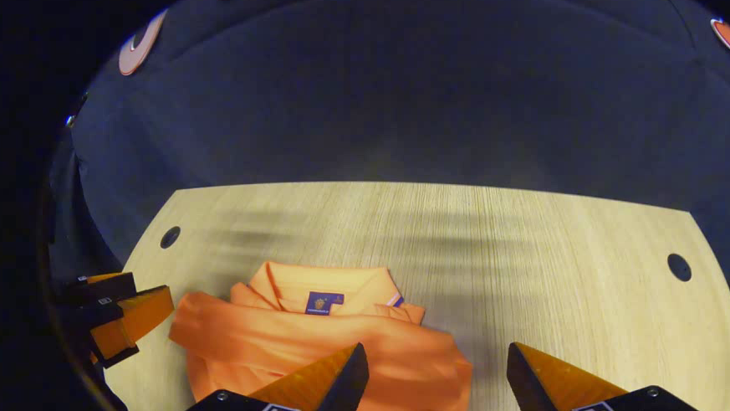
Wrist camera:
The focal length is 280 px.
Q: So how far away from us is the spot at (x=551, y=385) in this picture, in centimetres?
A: About 6.6 centimetres from the camera.
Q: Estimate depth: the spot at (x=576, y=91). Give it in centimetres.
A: 19.0 centimetres.
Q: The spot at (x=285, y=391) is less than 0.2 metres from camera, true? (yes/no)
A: Yes.
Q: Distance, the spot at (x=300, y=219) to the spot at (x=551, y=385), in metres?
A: Looks like 0.349 metres.
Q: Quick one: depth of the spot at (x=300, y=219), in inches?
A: About 14.5 inches from the camera.
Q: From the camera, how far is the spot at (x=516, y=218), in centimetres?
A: I'd say 29.8 centimetres.
